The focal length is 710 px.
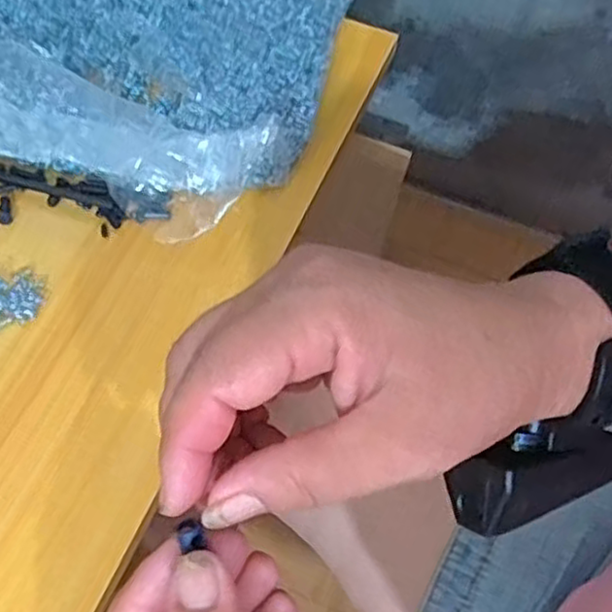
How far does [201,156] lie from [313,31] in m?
0.109

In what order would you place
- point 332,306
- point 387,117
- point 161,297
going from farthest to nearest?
point 387,117
point 161,297
point 332,306

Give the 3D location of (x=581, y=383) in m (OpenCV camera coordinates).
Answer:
(0.080, 0.023, 0.211)

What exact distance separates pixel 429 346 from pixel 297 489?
0.051 metres

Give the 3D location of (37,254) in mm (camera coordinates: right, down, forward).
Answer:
(-134, -25, 347)

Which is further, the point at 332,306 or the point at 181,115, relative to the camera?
the point at 181,115

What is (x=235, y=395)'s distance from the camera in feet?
0.603

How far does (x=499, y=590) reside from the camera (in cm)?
34.9

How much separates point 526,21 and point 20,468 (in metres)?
0.669

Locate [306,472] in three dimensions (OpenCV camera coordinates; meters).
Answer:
(0.000, 0.045, 0.185)

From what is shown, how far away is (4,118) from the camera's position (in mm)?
359

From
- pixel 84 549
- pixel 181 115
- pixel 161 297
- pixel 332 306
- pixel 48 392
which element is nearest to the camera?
pixel 332 306

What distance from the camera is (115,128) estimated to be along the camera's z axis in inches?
14.49

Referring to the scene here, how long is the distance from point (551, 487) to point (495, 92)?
0.670 metres

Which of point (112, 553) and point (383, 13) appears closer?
point (112, 553)

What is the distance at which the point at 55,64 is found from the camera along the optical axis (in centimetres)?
38.1

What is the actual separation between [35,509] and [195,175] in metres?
0.175

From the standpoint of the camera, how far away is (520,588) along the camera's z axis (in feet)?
1.137

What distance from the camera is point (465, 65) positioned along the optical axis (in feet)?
2.693

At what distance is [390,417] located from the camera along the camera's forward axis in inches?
7.23

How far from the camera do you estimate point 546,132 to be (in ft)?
2.798

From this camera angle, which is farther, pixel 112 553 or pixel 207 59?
pixel 207 59

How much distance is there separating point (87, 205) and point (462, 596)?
27.9 cm
